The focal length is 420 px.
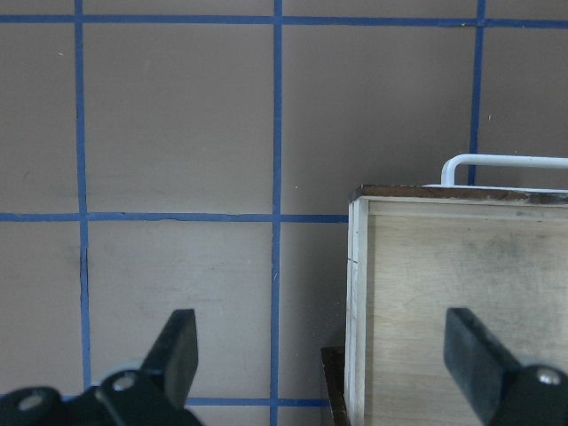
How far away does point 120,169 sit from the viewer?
1.669 feet

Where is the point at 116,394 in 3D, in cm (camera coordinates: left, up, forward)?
(3.9, -4.1, 9.3)

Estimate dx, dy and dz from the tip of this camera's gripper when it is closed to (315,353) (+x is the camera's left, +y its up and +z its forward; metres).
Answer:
(-0.019, -0.141, 0.366)

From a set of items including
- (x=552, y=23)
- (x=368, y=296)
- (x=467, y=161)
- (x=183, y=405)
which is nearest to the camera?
(x=183, y=405)

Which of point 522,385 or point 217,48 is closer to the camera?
point 522,385

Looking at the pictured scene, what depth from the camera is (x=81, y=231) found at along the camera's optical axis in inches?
20.25

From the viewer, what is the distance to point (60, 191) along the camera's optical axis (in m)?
0.510

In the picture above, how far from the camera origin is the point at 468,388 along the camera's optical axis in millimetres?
123

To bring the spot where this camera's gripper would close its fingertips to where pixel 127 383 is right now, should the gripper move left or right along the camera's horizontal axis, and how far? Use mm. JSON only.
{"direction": "left", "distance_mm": 50}

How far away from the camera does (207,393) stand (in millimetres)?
530

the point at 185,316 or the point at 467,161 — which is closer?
the point at 185,316

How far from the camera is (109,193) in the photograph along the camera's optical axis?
0.511m

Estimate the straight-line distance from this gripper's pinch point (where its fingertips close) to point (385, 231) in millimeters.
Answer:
262

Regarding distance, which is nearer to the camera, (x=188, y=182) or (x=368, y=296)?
(x=368, y=296)

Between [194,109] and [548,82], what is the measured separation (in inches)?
16.98

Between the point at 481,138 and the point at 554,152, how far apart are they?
0.303 feet

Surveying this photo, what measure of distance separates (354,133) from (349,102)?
0.038 m

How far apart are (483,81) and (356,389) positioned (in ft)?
1.261

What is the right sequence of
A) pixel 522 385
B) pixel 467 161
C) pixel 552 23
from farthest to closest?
pixel 552 23 > pixel 467 161 > pixel 522 385

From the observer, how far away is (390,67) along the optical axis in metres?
0.500

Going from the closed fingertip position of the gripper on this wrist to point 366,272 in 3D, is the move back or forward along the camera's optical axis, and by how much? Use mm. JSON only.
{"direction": "forward", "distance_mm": 241}

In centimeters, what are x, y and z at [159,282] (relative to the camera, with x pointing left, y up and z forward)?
(16.5, -8.9, 51.9)

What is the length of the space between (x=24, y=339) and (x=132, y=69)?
1.201 ft

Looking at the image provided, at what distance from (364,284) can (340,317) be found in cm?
17.0

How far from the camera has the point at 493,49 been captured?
0.499m

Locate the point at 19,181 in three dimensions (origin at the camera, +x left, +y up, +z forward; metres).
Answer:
(0.335, 0.038, 0.509)

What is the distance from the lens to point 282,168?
509 mm
